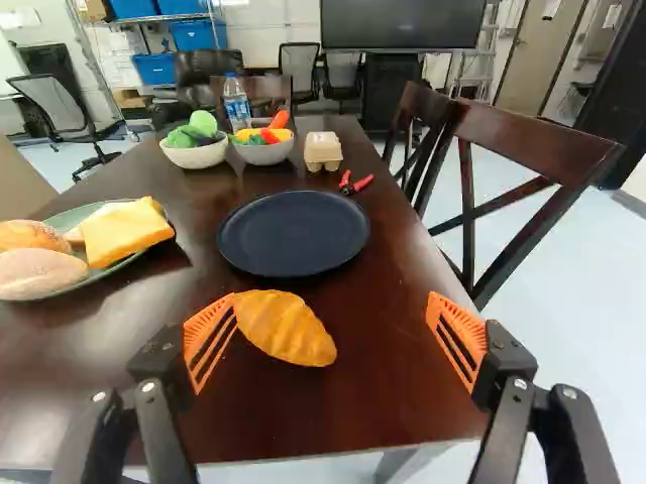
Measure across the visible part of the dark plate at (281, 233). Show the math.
True size ≈ 25.6 cm
Edge pixels: (218, 233), (368, 233)
Size in the image = 368 - 218 = 150 px
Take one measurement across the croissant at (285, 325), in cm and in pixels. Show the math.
True size ≈ 6.4 cm
Edge pixels: (275, 356), (295, 296)
Size in the image = √((295 - 275)² + (356 - 296)²) = 63 px
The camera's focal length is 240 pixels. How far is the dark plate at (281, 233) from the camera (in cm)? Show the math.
Distance = focal length · true size / size in the image = 240 · 25.6 / 150 = 41.0 cm
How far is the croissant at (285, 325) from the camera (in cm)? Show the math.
Distance = focal length · true size / size in the image = 240 · 6.4 / 63 = 24.4 cm
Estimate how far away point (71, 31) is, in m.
2.721
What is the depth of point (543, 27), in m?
3.289
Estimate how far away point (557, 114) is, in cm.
375.1
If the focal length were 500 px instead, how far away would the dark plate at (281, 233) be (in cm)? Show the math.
Distance = focal length · true size / size in the image = 500 · 25.6 / 150 = 85.3 cm
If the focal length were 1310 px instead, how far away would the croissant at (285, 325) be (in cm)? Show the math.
Distance = focal length · true size / size in the image = 1310 · 6.4 / 63 = 133.1 cm
